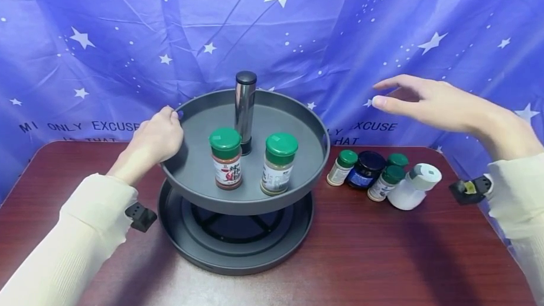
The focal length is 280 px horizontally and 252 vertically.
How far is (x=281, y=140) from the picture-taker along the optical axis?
316mm

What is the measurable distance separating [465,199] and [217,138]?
29.8 cm

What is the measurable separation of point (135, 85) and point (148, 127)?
8.54 inches

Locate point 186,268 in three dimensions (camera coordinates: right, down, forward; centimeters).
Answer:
(-15.0, 22.6, 47.7)

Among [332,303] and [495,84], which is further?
[495,84]

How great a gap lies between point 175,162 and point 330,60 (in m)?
0.35

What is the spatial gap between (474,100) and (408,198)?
0.32 metres

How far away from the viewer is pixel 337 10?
42.6cm

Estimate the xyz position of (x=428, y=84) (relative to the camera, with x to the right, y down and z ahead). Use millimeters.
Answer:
(190, -95, 368)

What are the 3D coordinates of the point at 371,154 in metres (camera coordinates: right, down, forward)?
(0.201, 0.003, 0.600)

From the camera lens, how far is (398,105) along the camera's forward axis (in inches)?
14.12

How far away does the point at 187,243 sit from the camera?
19.74 inches

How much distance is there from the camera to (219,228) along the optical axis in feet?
1.73

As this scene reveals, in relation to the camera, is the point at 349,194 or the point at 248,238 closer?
the point at 248,238

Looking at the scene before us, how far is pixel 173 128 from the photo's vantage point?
14.69 inches

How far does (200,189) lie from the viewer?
0.38 meters

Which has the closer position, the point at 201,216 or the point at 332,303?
the point at 332,303

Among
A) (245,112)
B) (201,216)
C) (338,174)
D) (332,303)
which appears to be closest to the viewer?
(245,112)

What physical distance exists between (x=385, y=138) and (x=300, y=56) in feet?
1.17

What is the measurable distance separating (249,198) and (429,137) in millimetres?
571

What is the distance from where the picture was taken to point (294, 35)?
452 millimetres

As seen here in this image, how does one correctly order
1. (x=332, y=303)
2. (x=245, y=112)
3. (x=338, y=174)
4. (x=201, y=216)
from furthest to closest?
1. (x=338, y=174)
2. (x=201, y=216)
3. (x=332, y=303)
4. (x=245, y=112)

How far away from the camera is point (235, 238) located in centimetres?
51.6
